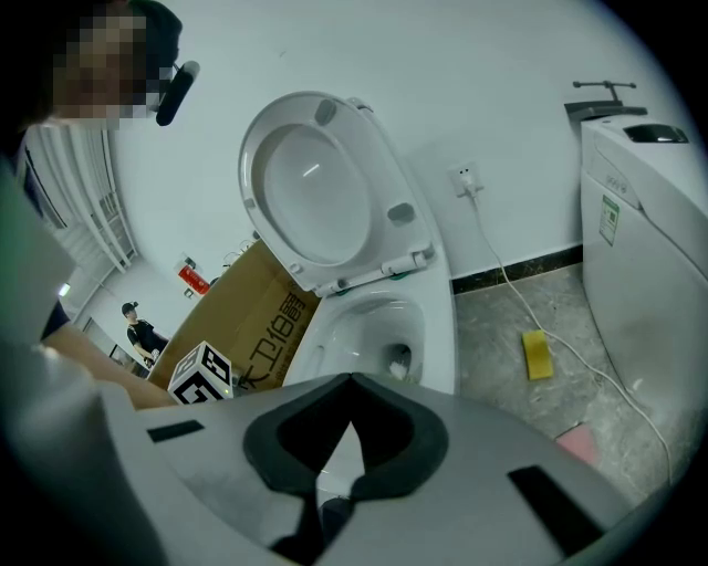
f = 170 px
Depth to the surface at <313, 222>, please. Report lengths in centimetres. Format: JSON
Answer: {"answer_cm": 33.7}
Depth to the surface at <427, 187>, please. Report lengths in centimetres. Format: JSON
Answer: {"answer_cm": 41.3}
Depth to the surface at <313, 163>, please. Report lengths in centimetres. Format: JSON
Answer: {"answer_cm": 25.0}
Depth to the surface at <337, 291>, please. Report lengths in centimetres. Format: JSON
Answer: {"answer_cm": 43.4}
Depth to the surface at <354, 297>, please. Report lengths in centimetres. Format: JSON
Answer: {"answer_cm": 40.7}
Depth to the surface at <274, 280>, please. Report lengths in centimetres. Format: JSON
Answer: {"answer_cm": 50.4}
